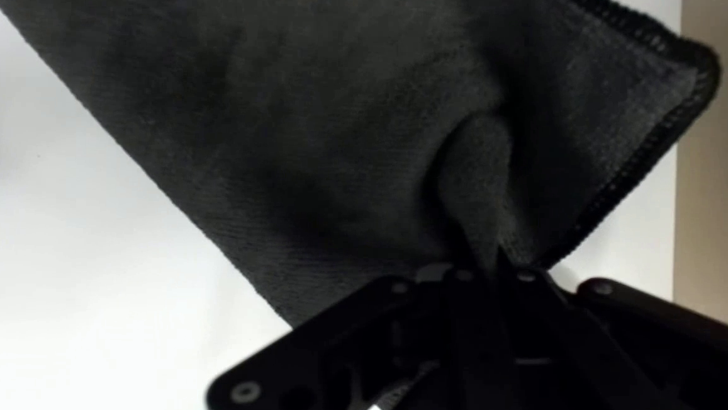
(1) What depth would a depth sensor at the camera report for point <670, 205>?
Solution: 20.0 centimetres
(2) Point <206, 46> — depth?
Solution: 17.8 centimetres
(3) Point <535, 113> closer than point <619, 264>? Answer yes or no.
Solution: yes
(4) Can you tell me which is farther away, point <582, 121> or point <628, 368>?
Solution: point <582, 121>
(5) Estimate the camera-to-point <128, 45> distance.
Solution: 17.1 centimetres
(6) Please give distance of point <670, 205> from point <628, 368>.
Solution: 14.8 centimetres
